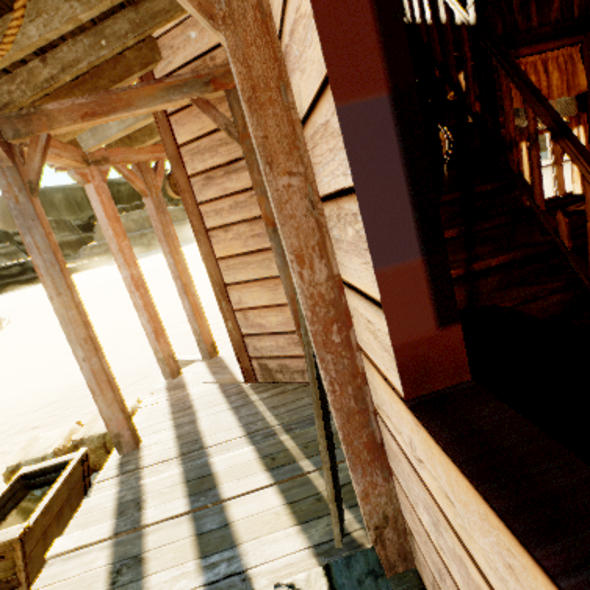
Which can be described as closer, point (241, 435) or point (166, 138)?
point (241, 435)

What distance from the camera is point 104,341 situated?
14.3 metres

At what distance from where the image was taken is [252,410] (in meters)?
4.73

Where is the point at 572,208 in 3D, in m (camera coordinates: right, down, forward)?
(3.59, -1.10, 6.23)

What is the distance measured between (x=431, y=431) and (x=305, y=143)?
44.6 inches

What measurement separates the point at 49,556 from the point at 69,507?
4.10ft

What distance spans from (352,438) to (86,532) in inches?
92.1

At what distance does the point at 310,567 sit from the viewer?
235cm

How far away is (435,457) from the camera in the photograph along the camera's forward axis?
1.13 meters

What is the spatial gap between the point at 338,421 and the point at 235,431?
2.57m

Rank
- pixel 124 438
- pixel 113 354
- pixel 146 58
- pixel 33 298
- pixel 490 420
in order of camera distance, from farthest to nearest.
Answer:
pixel 33 298 → pixel 113 354 → pixel 146 58 → pixel 124 438 → pixel 490 420

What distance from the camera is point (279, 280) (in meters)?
4.85

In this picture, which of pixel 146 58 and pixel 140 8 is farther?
pixel 146 58

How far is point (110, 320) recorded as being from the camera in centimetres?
1885

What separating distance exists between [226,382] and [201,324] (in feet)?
4.71

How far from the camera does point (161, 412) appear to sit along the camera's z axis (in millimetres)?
5474

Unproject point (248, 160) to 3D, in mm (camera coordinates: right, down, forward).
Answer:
(-342, -1052, 4355)

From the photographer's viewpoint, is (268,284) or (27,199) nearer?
(27,199)

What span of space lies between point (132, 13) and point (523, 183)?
10.2ft

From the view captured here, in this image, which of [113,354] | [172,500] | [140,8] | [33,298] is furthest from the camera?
[33,298]

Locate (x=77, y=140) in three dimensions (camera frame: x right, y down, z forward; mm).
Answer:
(-2317, -1628, 6214)

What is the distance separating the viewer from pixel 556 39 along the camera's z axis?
7.36m

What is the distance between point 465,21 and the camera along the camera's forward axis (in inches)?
143
